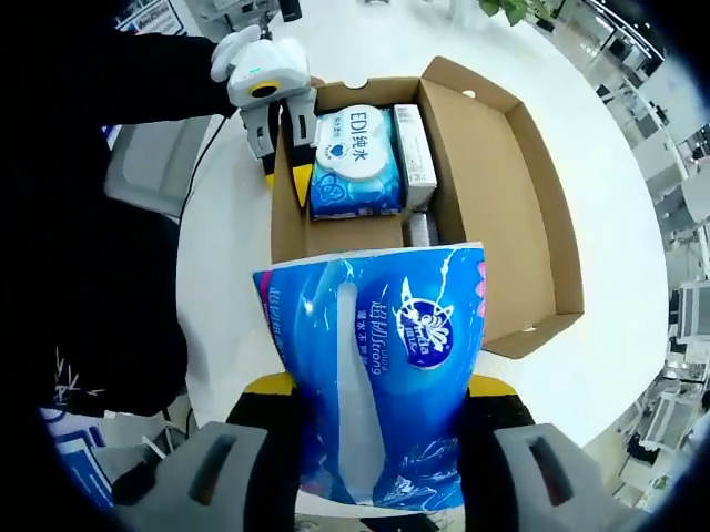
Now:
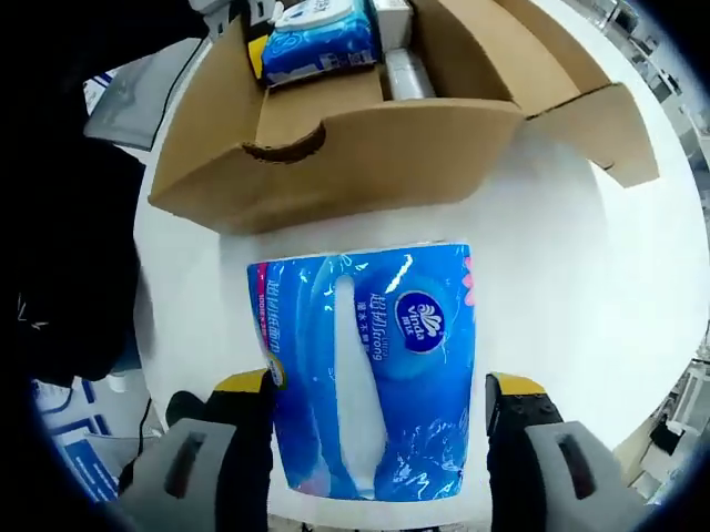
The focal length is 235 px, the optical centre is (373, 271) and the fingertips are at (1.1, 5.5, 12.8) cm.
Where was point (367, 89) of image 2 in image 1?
[391, 238]
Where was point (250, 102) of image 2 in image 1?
[299, 233]
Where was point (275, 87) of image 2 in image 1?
[318, 220]
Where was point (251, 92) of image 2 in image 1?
[298, 222]
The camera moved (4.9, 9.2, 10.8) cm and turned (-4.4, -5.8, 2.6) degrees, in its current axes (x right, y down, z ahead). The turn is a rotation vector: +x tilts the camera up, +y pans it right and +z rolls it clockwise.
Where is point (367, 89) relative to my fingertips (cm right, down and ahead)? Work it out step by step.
In image 1: (391, 238)
Lens distortion: too large to triangulate
Depth by eye ≈ 14.9 cm
Right of the camera ≈ -0.5 cm
Down from the camera ≈ -15.0 cm
From the fingertips = (right, down, depth) - fingertips = (-0.5, -15.0, 14.9) - (1.1, 5.5, 12.8) = (-1.6, -20.5, 2.1) cm
Between the fingers? no
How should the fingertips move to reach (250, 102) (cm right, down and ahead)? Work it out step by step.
In image 1: (299, 233)
Lens distortion: too large to triangulate
Depth by eye ≈ 14.3 cm
Right of the camera ≈ -10.8 cm
Down from the camera ≈ -14.8 cm
From the fingertips = (right, down, depth) - fingertips = (-10.8, -14.8, 14.3) - (1.1, 5.5, 12.8) = (-11.9, -20.3, 1.5) cm
Between the fingers? no
